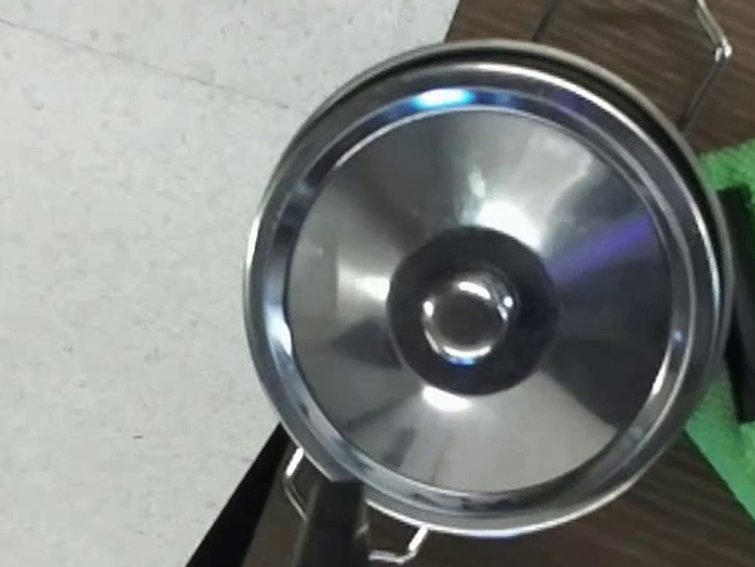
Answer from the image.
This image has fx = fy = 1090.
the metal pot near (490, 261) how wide 10.0 centimeters, roughly.
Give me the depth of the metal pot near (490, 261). Depth: 21.8 centimeters.
